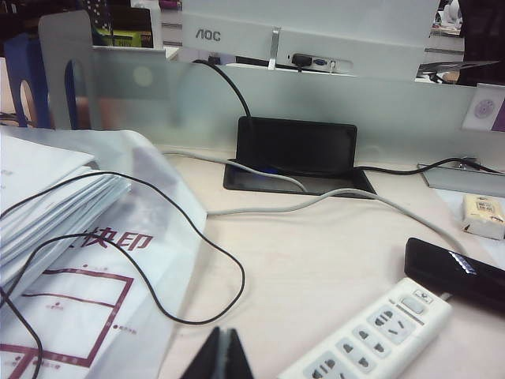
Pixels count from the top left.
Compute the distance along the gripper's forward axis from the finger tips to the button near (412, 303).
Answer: 20.0 centimeters
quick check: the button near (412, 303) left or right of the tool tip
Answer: Right
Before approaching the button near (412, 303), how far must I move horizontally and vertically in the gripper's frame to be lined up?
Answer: 16.2 centimeters right / 19.7 centimeters down
